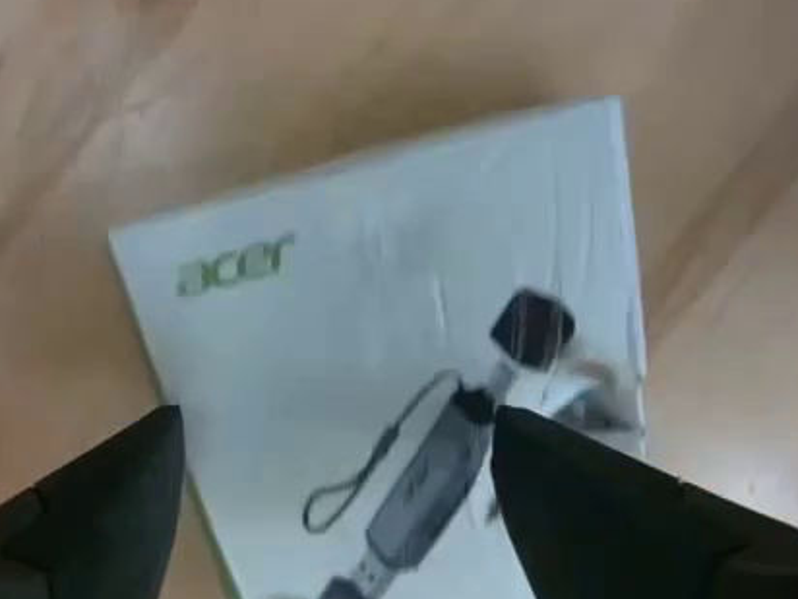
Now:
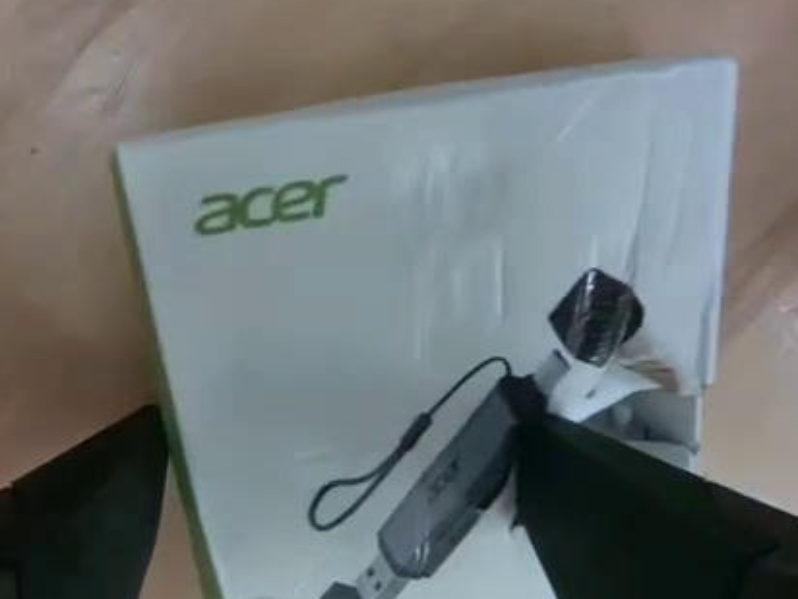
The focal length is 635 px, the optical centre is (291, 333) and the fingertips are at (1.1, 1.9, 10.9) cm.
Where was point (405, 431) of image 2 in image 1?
[377, 443]
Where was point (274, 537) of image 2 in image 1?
[277, 541]
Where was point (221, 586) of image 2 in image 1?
[238, 585]
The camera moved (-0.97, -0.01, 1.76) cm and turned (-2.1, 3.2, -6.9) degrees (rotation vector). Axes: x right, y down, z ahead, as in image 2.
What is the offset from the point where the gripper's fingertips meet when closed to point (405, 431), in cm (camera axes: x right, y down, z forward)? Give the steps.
Same point in image 1: (377, 443)
Lens distortion: small
Corrected for the turn = (377, 443) rotated by (2.1, -3.2, 6.9) degrees = (329, 426)
Shift in x = 329 - 405 = -76 px
Pixels from centre = 329 - 291 = 38 px
Depth = (focal length * move right - pixels from centre * move ahead) / shift = (635 * (-0.97) - 38 * 1.76) / (-76) = (-615.95 - 66.88) / (-76) = -682.83 / (-76) = 9.0 cm
Right of the camera = (x - centre x) * depth / focal length = (405 - 291) * 9.0 / 635 = 1.6 cm
Down from the camera = (y - centre y) * depth / focal length = (431 - 333) * 9.0 / 635 = 1.4 cm
From the fingertips = (right, down, depth) - fingertips = (1.6, 1.4, 9.0) - (1.1, 1.9, 10.9) = (0.5, -0.5, -1.9) cm
Would closing now pinch that exact spot? maybe
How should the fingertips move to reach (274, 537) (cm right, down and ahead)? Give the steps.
Same point in image 1: (277, 541)
Lens distortion: small
Corrected for the turn = (277, 541) rotated by (2.1, -3.2, 6.9) degrees = (219, 511)
Shift in x = 219 - 274 = -55 px
Pixels from centre = 219 - 291 = -72 px
Depth = (focal length * move right - pixels from centre * move ahead) / shift = (635 * (-0.97) - (-72) * 1.76) / (-55) = (-615.95 - (-126.72)) / (-55) = -489.23 / (-55) = 8.9 cm
Right of the camera = (x - centre x) * depth / focal length = (274 - 291) * 8.9 / 635 = -0.2 cm
Down from the camera = (y - centre y) * depth / focal length = (537 - 333) * 8.9 / 635 = 2.9 cm
From the fingertips = (right, down, depth) - fingertips = (-0.2, 2.9, 8.9) - (1.1, 1.9, 10.9) = (-1.3, 1.0, -2.0) cm
Would closing now pinch that exact spot? yes
